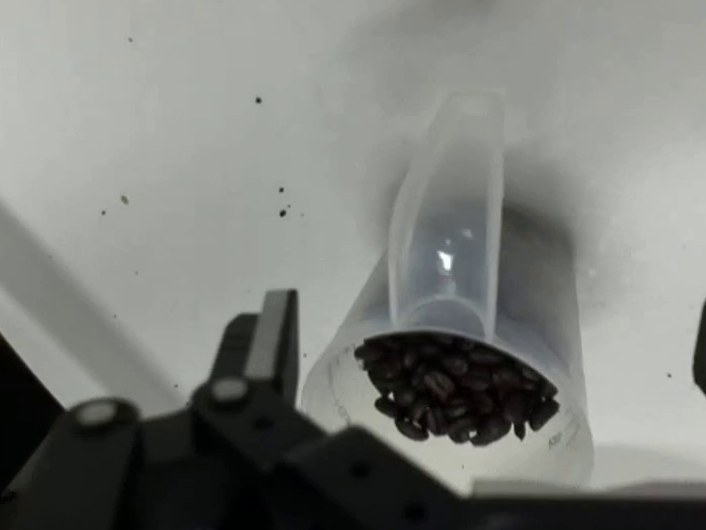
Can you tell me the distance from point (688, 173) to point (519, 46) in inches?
2.74

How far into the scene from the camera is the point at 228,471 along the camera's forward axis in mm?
115

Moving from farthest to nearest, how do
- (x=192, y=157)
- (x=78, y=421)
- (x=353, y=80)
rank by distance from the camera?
(x=192, y=157) > (x=353, y=80) > (x=78, y=421)

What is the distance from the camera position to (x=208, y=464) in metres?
0.12

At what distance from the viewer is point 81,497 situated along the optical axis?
0.10 meters

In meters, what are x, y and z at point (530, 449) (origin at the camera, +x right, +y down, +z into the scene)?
(0.057, 0.060, 0.241)

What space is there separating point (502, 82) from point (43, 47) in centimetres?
17.0

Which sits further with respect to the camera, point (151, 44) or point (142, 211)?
point (142, 211)

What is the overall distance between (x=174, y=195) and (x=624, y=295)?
180 mm

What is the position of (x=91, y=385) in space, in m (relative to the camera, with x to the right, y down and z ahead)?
(-0.126, 0.058, 0.360)

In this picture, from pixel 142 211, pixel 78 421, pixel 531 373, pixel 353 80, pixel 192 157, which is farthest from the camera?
pixel 142 211

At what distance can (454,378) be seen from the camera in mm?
232

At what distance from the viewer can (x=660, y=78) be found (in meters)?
0.23

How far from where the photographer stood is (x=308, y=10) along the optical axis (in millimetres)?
241

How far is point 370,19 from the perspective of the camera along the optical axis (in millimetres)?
237

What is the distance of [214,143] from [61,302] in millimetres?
125

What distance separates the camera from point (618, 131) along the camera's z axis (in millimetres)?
237

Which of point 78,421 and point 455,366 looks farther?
point 455,366

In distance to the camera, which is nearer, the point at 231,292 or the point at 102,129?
the point at 102,129

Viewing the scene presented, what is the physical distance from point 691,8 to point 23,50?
0.764ft

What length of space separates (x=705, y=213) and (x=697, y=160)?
2.0cm

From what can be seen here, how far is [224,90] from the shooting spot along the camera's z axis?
266mm

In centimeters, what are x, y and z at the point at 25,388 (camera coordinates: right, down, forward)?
(-24.4, 9.2, 55.7)
